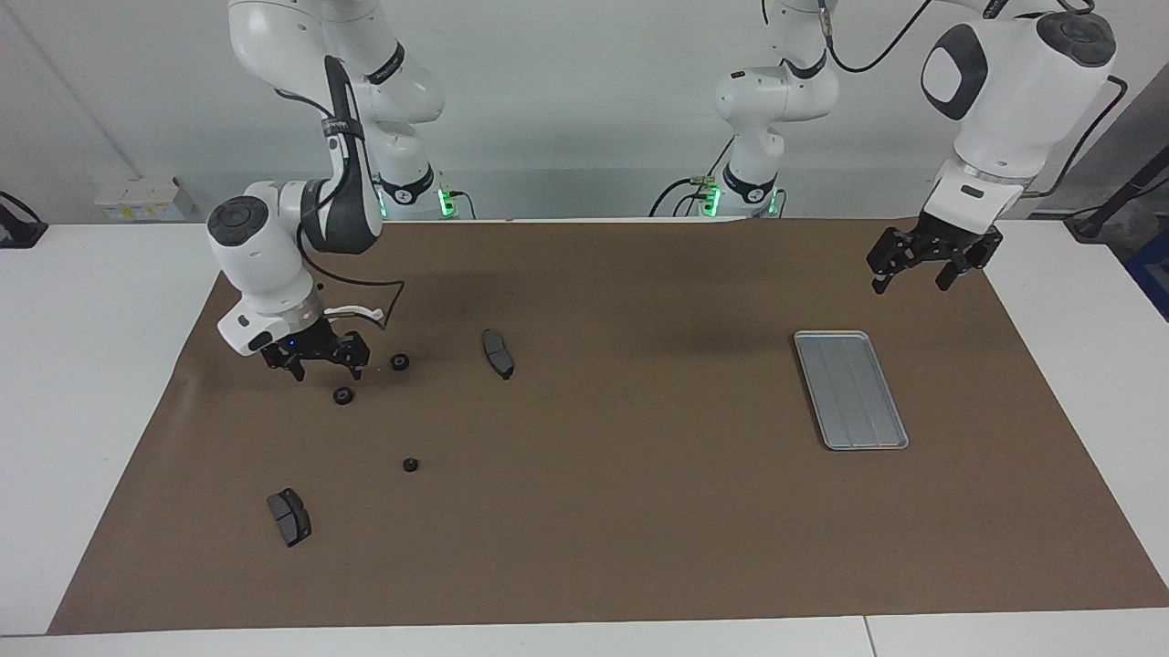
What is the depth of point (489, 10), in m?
1.475
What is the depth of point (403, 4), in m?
1.449
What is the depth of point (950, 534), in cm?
86.1
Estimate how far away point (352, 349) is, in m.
0.851
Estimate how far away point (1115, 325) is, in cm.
110.9
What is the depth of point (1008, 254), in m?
1.215
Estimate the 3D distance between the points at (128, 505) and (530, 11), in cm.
139.2
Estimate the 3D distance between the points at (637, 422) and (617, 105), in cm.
113.5
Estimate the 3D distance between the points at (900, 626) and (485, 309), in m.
0.844
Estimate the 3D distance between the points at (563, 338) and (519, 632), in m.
0.496
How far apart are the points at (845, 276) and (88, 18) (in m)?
1.949
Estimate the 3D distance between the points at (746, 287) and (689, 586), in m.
0.591
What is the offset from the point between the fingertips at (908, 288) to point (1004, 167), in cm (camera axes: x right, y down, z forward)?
-1.6, -11.0, -19.7
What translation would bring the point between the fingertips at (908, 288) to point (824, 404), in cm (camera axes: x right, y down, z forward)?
-2.8, 18.7, 20.4
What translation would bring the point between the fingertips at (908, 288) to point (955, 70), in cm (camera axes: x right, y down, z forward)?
-5.7, -21.5, -18.4
